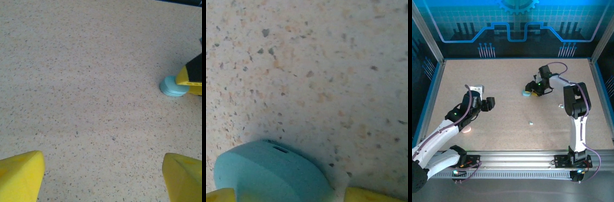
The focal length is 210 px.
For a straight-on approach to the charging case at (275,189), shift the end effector 1 centimeter left and 1 centimeter up.
